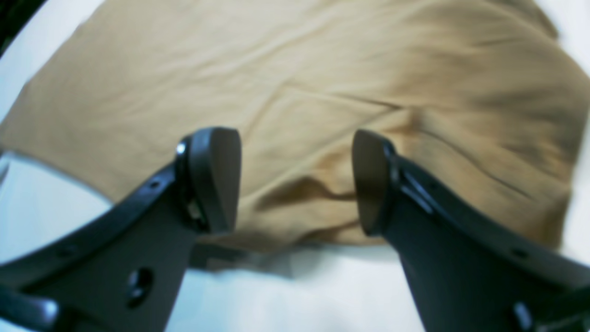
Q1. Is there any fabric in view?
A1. Yes, a tan cloth.

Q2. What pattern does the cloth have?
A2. It has faint, pale lines or stripes on a tan background.

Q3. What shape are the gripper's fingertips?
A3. They are blocky pads with rounded corners.

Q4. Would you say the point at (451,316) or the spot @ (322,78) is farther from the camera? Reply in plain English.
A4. My answer is the spot @ (322,78).

